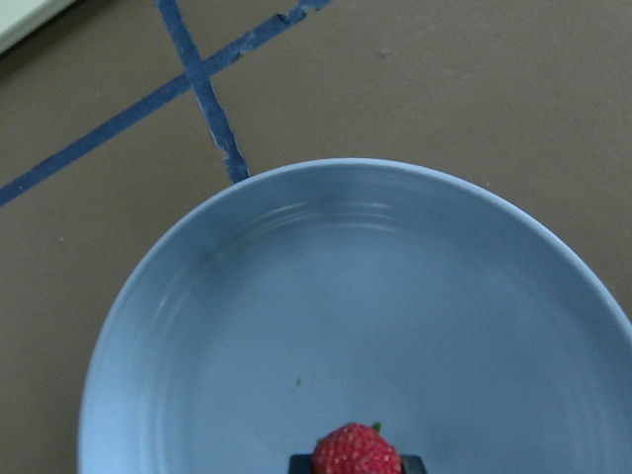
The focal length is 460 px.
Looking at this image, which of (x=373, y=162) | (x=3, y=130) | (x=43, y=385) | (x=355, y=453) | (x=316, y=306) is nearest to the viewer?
(x=355, y=453)

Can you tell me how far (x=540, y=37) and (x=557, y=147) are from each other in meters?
0.046

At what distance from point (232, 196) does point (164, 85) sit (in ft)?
0.290

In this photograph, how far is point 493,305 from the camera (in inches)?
6.39

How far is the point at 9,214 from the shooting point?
0.797ft

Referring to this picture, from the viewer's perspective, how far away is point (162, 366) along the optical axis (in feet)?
0.631

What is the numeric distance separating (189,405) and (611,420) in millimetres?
154

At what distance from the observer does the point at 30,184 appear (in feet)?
0.793

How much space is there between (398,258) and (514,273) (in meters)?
0.041

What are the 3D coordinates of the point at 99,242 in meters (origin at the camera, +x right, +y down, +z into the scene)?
(-0.107, 0.003, 0.224)

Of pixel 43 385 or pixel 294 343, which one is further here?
pixel 43 385

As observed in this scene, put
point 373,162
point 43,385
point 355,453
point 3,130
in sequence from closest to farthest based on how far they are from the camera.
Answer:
point 355,453 → point 373,162 → point 43,385 → point 3,130

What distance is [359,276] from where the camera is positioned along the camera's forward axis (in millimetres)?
179

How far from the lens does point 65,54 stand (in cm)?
24.8

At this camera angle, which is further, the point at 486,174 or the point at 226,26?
the point at 226,26

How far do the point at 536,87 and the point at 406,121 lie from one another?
1.99 inches

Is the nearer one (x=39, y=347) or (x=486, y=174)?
(x=486, y=174)

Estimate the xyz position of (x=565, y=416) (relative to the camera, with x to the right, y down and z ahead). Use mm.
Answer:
(82, 60, 150)

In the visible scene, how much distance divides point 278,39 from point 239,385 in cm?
15.5

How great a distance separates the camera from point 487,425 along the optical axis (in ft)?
0.524

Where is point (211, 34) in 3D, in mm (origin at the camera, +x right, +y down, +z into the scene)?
(-51, -98, 223)

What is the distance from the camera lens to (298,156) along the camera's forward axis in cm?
20.0

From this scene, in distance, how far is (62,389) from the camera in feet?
0.713
